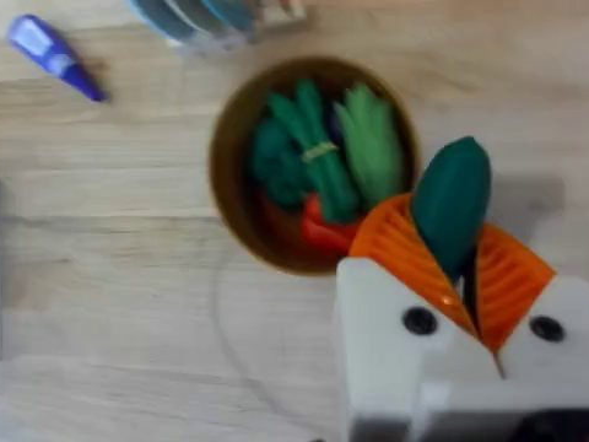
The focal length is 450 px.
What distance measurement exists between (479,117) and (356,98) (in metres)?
0.125

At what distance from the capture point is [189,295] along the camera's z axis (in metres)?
0.408

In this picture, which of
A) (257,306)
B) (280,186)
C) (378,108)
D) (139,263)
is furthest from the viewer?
(139,263)

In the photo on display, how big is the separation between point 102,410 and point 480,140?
0.403 m

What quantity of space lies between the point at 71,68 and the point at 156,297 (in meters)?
0.253

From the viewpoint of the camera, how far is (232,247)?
40.6 cm

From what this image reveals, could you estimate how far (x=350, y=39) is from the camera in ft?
1.339

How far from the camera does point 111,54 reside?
1.576ft

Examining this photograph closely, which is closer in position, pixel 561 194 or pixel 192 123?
pixel 561 194

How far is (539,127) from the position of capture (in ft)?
1.151

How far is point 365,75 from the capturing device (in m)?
0.308

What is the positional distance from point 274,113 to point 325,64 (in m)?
0.052

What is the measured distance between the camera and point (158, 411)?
39.4 centimetres

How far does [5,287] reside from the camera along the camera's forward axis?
1.520 ft

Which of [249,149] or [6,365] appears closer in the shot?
[249,149]

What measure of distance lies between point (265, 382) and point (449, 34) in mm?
337

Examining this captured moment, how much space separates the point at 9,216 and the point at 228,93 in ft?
0.858

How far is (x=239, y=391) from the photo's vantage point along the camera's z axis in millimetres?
378

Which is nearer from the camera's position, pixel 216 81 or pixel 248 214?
pixel 248 214

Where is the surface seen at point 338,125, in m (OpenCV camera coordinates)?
(0.031, -0.068, 0.318)

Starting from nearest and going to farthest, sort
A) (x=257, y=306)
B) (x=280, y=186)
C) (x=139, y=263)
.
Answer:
(x=280, y=186) → (x=257, y=306) → (x=139, y=263)

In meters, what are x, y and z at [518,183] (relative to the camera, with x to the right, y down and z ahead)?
(0.180, -0.030, 0.348)

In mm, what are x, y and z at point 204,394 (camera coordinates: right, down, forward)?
(-76, 148, 386)
